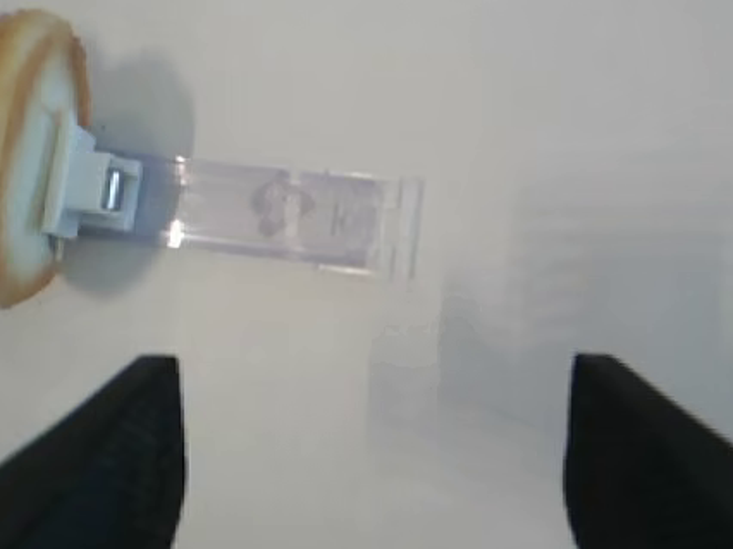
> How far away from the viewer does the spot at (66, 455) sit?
4 inches
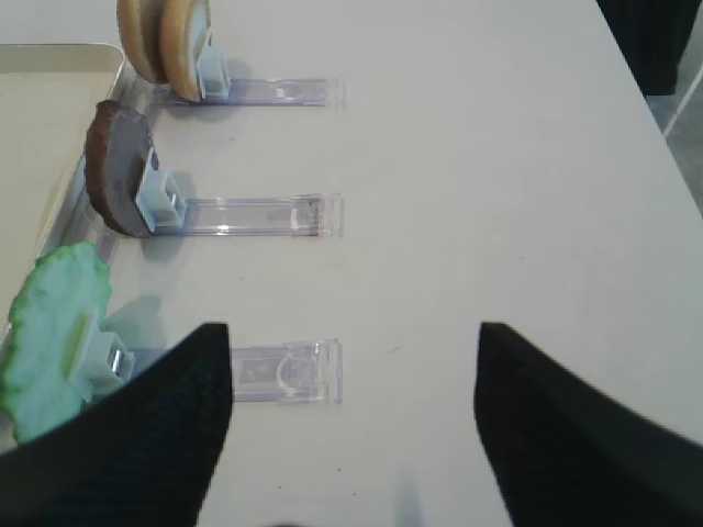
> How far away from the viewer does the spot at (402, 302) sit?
15 inches
